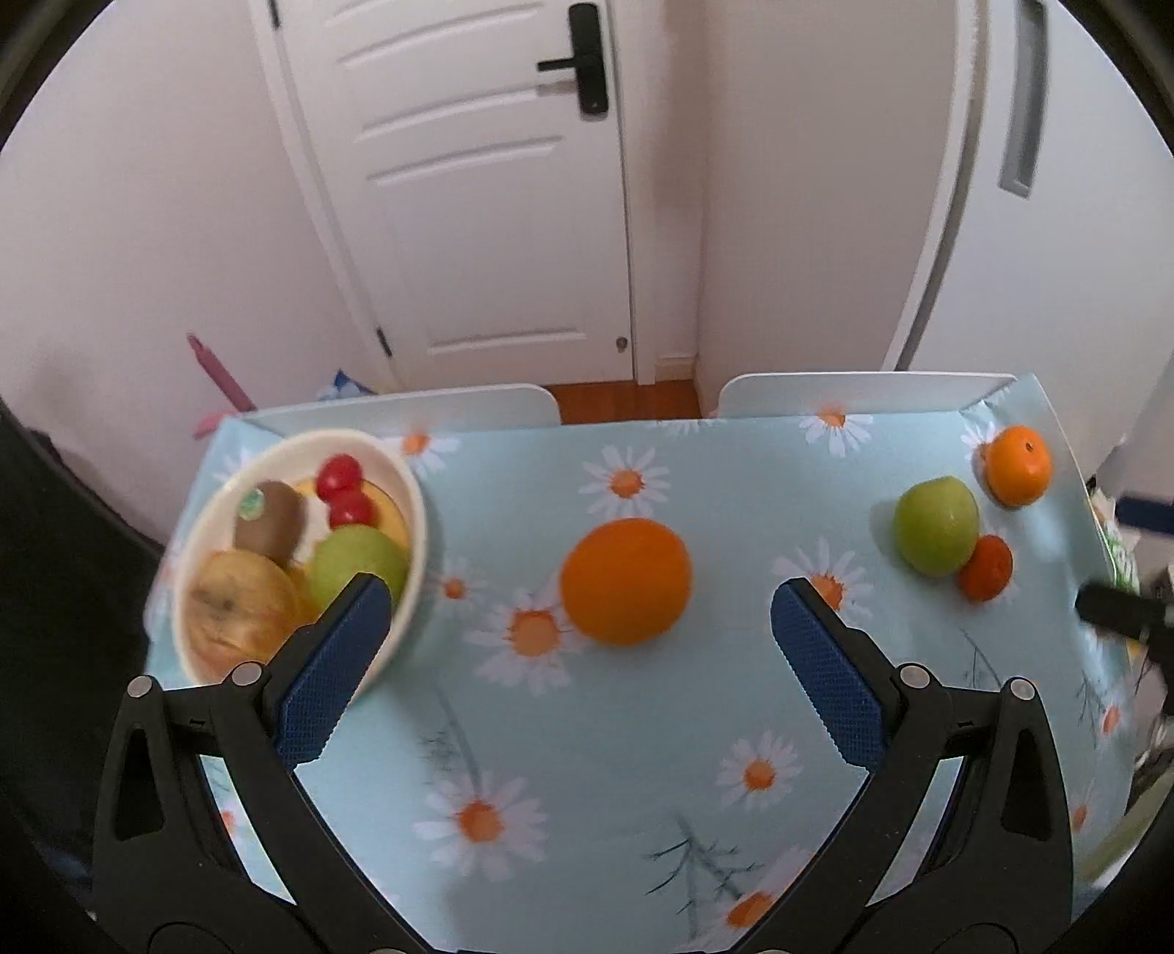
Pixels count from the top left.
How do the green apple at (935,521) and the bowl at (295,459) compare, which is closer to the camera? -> green apple
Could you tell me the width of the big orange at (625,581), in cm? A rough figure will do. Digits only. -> 6
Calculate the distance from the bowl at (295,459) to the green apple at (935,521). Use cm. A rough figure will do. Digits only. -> 39
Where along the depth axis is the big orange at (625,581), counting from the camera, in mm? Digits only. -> 177
